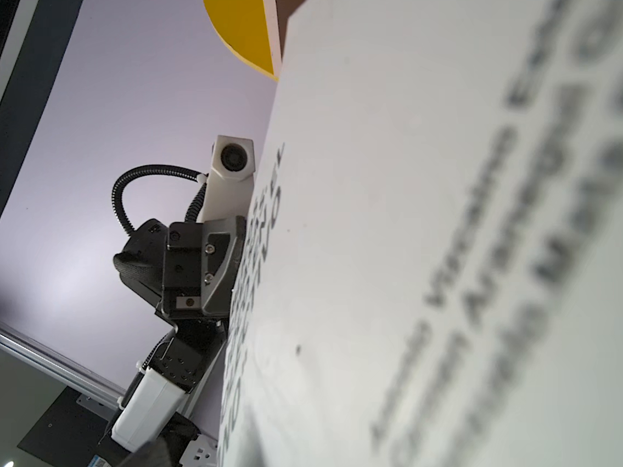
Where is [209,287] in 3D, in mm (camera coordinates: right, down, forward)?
(-71, 36, 259)

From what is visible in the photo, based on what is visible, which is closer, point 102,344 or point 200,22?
point 200,22

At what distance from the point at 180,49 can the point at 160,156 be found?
0.693ft

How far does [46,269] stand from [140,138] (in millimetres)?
346

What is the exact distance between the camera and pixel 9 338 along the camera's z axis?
82.1 centimetres

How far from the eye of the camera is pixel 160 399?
0.42m

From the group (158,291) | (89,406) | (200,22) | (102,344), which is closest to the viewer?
(158,291)

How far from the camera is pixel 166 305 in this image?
10.93 inches

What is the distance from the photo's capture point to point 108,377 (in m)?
0.84

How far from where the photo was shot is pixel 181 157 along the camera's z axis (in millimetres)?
799

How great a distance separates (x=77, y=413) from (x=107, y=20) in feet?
2.77

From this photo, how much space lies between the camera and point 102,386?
32.75 inches

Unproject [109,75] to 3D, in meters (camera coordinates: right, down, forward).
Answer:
(-0.421, -0.308, 0.795)

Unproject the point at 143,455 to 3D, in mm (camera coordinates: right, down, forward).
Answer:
(-37, 46, 81)

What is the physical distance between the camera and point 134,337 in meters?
0.83

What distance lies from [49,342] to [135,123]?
500 mm

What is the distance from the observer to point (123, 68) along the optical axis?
793 mm

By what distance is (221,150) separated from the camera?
1.009ft

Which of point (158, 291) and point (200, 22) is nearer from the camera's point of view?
point (158, 291)

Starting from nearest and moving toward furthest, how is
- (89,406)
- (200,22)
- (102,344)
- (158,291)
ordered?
(158,291), (200,22), (102,344), (89,406)

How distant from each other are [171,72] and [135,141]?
0.514 feet

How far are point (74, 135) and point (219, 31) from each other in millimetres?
562

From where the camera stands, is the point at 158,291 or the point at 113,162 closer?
the point at 158,291
